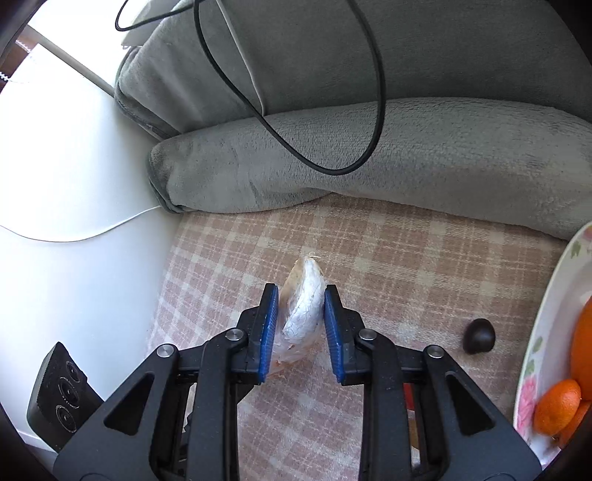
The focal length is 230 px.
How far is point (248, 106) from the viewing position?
142 millimetres

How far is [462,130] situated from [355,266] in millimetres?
120

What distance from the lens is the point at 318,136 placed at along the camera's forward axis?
0.470 feet

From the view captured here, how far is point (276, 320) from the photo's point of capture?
116mm

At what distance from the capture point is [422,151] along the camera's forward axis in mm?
109

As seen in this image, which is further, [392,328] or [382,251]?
[382,251]

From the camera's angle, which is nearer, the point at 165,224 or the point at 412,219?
the point at 412,219

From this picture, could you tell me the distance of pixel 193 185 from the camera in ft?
0.825

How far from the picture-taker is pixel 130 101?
0.193 metres

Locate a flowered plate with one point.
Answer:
(544, 355)

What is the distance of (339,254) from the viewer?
175mm

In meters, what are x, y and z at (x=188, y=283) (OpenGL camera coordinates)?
(-0.137, -0.063, -0.260)

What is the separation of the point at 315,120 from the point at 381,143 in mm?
50

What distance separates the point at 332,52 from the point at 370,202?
11.9 cm

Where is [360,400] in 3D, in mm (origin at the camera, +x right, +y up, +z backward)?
(45, -120, -126)

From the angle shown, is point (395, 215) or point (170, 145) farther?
point (170, 145)

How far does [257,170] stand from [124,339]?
0.339 m

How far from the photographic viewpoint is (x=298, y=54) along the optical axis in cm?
11.7
